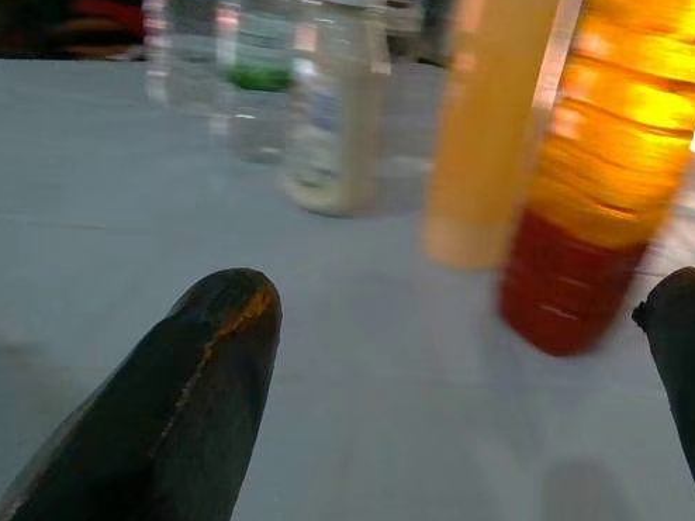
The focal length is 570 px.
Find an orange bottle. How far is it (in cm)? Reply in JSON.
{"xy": [666, 16], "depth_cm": 19.6}
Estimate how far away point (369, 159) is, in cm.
33.9
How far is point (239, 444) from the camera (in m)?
0.079
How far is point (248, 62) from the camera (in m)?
0.380
